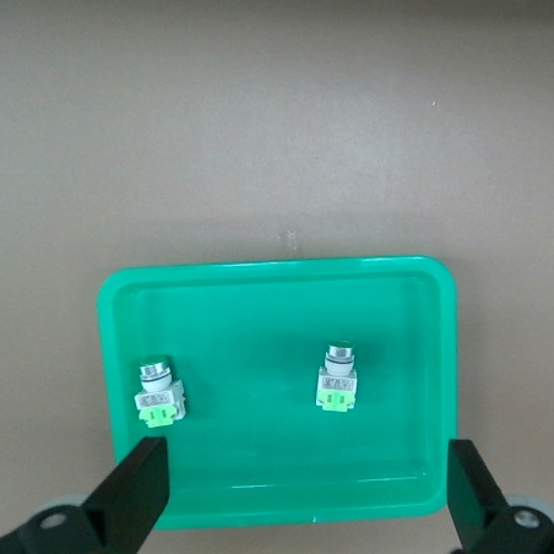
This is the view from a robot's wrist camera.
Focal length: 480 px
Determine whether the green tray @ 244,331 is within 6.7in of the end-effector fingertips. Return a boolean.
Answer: False
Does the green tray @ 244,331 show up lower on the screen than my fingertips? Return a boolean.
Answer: False
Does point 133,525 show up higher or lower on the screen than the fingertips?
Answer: Lower
